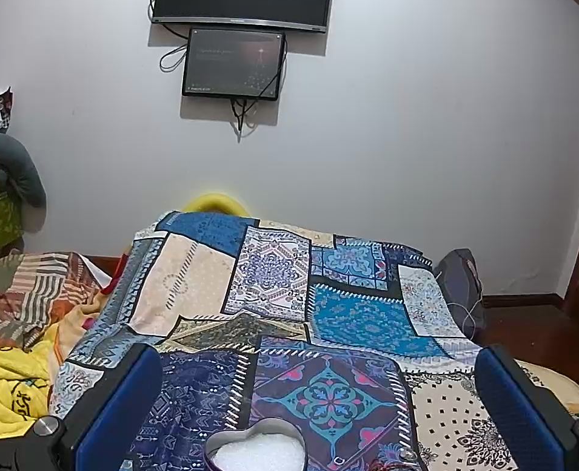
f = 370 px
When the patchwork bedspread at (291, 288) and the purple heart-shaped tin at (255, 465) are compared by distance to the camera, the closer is the purple heart-shaped tin.
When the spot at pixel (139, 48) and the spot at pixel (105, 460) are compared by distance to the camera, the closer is the spot at pixel (105, 460).
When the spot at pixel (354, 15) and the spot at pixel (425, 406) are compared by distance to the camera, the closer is the spot at pixel (425, 406).
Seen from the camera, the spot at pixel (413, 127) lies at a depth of 159 cm.
